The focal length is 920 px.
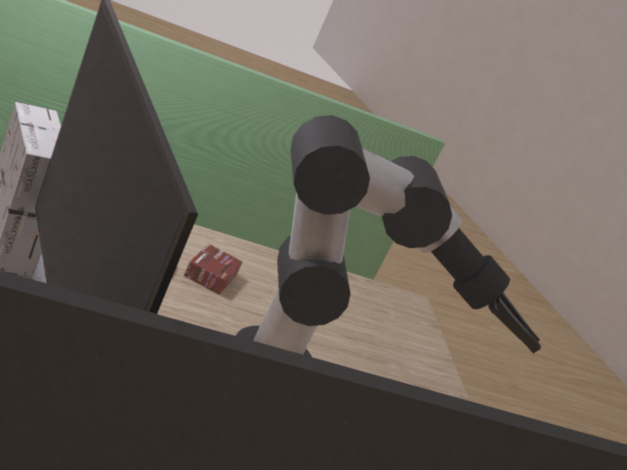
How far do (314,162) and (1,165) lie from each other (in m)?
0.494

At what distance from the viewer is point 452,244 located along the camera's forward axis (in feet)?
4.479

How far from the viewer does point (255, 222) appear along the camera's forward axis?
2.085 m

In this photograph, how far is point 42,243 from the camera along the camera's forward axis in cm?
120.1

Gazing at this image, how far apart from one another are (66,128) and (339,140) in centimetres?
35.5

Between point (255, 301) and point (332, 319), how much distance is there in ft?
0.941

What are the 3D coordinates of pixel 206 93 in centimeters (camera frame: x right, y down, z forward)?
(-22.2, -29.4, 192.1)

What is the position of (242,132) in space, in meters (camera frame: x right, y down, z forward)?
(-0.151, -0.218, 1.974)

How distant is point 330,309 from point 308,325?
40 mm

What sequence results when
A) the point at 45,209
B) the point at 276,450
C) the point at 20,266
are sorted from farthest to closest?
the point at 20,266 → the point at 45,209 → the point at 276,450

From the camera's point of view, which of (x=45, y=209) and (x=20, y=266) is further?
(x=20, y=266)

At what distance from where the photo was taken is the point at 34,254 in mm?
1330

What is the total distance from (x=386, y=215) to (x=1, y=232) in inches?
21.49

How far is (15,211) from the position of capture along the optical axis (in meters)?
1.281

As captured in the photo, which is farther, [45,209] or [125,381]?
[45,209]

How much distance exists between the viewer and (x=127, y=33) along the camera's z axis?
1.840m

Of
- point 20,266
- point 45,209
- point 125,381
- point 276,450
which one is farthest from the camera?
point 20,266

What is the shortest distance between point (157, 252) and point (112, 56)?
348 millimetres

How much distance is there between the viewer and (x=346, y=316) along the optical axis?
5.435ft

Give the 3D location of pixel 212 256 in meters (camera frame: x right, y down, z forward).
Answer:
(-0.174, 0.037, 1.580)

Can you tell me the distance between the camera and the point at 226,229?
6.839ft

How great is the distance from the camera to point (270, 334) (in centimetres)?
135.8
